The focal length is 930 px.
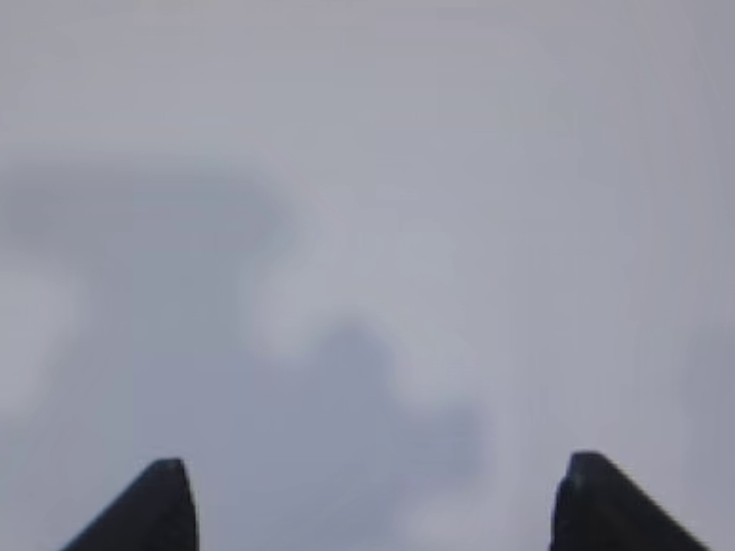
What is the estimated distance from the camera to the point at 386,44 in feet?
1.093

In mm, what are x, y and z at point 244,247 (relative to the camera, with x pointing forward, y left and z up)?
(309, 41, 9)

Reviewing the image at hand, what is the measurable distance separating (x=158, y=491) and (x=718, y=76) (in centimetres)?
29.4

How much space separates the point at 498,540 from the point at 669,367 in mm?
81

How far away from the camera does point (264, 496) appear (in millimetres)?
287

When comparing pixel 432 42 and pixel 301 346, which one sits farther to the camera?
pixel 432 42

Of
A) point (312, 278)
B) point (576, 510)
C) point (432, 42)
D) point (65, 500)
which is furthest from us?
point (432, 42)

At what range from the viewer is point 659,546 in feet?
0.300

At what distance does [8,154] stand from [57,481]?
10.9 cm

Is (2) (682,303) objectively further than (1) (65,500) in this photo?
Yes

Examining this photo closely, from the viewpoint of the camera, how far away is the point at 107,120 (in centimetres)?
31.8

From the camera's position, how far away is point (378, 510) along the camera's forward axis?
0.289m

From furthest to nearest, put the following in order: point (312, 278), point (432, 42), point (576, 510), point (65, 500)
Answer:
1. point (432, 42)
2. point (312, 278)
3. point (65, 500)
4. point (576, 510)

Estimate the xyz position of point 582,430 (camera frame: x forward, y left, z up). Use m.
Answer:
(0.299, -0.069, -0.050)

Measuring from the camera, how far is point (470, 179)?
32.1cm

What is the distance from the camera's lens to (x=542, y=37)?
338 mm

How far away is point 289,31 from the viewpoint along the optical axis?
33.2 cm

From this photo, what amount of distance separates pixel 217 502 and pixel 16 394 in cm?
7.1

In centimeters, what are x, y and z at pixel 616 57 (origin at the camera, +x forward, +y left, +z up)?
(33.8, -9.0, 7.9)

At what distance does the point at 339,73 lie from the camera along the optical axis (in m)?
0.329

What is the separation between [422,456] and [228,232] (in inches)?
3.82

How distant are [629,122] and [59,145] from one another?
197mm

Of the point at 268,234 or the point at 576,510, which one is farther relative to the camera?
the point at 268,234
